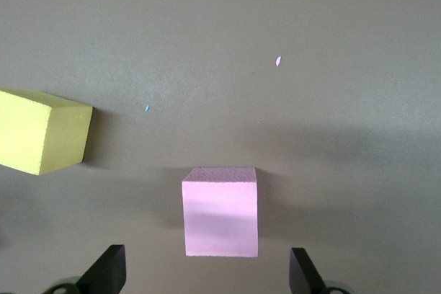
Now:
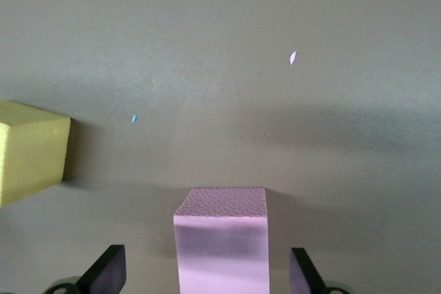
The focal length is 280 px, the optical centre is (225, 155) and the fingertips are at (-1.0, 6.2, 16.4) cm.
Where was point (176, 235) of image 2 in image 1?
[183, 196]
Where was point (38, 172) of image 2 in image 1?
[66, 150]
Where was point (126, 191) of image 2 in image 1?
[138, 170]
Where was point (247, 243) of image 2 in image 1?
[240, 204]
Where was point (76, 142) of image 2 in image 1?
[96, 128]
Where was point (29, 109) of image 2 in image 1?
[60, 98]
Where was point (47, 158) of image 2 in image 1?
[73, 139]
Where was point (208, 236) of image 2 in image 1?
[209, 198]
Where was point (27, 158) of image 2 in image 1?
[59, 137]
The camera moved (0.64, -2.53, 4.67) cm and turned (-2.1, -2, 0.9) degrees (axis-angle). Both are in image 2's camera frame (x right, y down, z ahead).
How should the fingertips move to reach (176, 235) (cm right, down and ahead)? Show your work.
Match in image 1: (183, 196)
Lens distortion: small
With the camera's turn undone = (183, 196) rotated by (2.1, 2, -0.9) degrees = (194, 186)
Parallax in y = 186 - 235 = -49 px
Pixels from centre = 186 - 155 = 31 px
Depth = (focal length × move down - pixels from centre × move ahead) / parallax = (280 × (-2.53) - 31 × 4.67) / (-49) = (-708.4 - 144.77) / (-49) = -853.17 / (-49) = 17.4 cm
Right of the camera = (x - centre x) × depth / focal length = (176 - 225) × 17.4 / 280 = -3.0 cm
Down from the camera = (y - centre y) × depth / focal length = (235 - 155) × 17.4 / 280 = 5.0 cm
Offset = (right, down, depth) - fingertips = (-3.0, 5.0, 17.4) - (-1.0, 6.2, 16.4) = (-2.0, -1.2, 1.0) cm
If I closed now, would that point be between the fingertips? maybe
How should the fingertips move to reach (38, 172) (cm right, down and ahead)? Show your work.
Match in image 1: (66, 150)
Lens distortion: small
With the camera's turn undone = (66, 150) rotated by (2.1, 2, -0.9) degrees = (78, 142)
Parallax in x = 78 - 38 = 40 px
Pixels from centre = 78 - 225 = -147 px
Depth = (focal length × move right - pixels from centre × move ahead) / parallax = (280 × 0.64 - (-147) × 4.67) / 40 = (179.2 - (-686.49)) / 40 = 865.69 / 40 = 21.6 cm
Right of the camera ≈ -14.6 cm
Down from the camera ≈ 1.3 cm
Offset = (right, down, depth) - fingertips = (-14.6, 1.3, 21.6) - (-1.0, 6.2, 16.4) = (-13.6, -4.9, 5.2) cm
If I closed now, would that point be between the fingertips? no
